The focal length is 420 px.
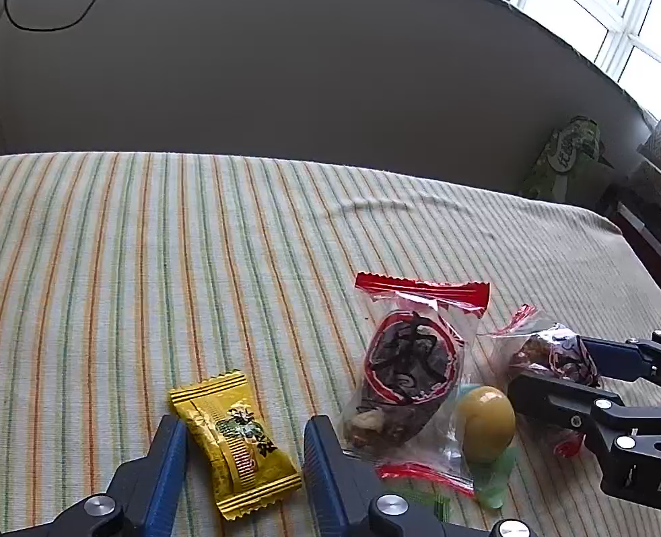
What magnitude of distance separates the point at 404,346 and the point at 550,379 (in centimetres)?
7.5

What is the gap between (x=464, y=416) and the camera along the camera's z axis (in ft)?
0.463

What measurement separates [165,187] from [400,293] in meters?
0.130

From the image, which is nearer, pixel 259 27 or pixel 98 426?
pixel 98 426

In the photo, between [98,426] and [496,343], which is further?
[496,343]

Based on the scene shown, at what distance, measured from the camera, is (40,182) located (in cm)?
17.2

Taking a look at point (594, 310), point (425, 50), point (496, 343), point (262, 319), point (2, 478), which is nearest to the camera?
point (2, 478)

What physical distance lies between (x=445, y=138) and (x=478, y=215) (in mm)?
523

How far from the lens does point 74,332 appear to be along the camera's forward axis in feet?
0.410

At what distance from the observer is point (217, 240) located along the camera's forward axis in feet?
0.597

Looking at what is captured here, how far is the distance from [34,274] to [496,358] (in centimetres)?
20.6

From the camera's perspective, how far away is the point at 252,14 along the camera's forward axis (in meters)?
0.496

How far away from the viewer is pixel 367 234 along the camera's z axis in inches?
8.75

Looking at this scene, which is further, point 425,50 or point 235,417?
point 425,50

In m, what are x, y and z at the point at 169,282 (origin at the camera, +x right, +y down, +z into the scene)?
(-0.064, 0.005, 0.156)

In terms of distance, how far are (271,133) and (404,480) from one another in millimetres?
602

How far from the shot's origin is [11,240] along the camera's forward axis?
144 mm

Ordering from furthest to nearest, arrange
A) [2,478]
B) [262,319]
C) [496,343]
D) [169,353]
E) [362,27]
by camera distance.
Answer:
1. [362,27]
2. [496,343]
3. [262,319]
4. [169,353]
5. [2,478]

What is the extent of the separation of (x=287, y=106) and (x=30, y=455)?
2.004ft

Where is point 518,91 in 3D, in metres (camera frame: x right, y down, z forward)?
(0.388, -0.356, 0.718)

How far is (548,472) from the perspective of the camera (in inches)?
6.00

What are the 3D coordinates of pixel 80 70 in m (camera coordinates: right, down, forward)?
(-0.328, -0.294, 0.456)

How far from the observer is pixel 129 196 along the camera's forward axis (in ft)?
0.606
